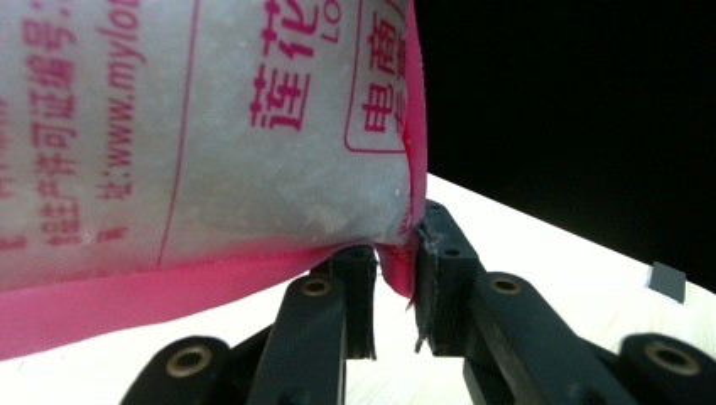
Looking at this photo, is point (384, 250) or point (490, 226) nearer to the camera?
point (384, 250)

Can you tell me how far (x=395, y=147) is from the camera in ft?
0.254

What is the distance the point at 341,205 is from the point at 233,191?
22 mm

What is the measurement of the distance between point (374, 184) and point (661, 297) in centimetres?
28.6

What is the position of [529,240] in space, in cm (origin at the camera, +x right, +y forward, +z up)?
(14.1, 30.1, -3.1)

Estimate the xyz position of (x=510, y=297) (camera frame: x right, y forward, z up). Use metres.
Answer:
(0.028, 0.068, -0.018)

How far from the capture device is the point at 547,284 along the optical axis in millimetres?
252

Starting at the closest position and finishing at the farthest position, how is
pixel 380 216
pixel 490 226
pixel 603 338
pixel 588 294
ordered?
pixel 380 216 → pixel 603 338 → pixel 588 294 → pixel 490 226

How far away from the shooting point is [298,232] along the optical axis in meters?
0.075

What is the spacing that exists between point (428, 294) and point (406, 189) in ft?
0.078

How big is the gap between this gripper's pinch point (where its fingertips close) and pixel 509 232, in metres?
0.230

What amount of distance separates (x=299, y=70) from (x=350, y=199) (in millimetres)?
28

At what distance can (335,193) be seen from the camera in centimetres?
7.4

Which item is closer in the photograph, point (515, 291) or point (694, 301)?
point (515, 291)

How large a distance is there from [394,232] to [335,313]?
2.7 centimetres

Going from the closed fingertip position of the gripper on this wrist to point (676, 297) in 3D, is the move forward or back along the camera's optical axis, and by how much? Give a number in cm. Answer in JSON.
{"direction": "forward", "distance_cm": 14.5}

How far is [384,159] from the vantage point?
0.077 m

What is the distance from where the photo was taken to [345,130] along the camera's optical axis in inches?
2.74

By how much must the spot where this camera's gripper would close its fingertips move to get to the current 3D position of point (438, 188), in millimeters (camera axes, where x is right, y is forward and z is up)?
(70, 252, 22)

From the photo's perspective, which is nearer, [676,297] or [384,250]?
[384,250]

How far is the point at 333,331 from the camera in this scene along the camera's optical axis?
0.061m

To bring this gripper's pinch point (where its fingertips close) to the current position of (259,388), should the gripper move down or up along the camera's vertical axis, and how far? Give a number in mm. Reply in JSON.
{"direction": "down", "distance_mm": 18}

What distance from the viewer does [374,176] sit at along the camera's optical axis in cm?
7.7

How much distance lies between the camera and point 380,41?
67mm

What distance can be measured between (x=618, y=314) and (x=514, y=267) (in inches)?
2.68

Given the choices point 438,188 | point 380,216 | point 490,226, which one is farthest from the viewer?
point 438,188

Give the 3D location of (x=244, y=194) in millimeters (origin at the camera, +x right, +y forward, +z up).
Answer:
(-20, 65, 1)
